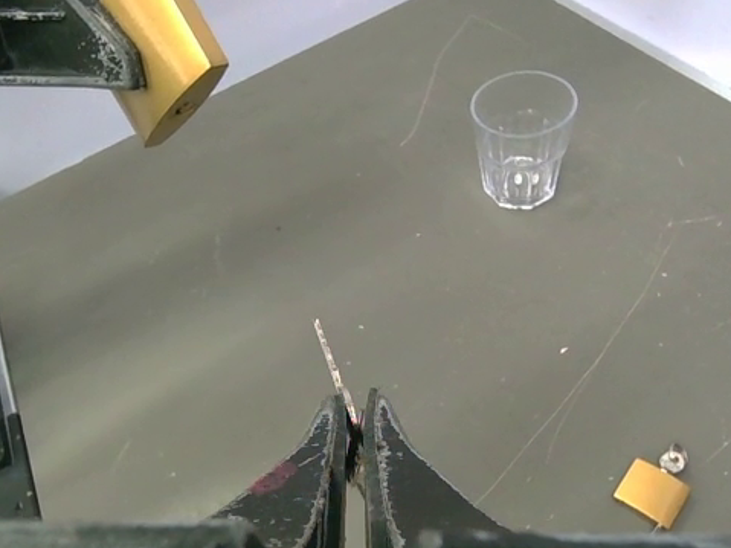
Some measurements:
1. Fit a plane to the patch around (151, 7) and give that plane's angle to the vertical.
Around 34 deg
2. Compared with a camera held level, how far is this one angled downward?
Around 50 deg
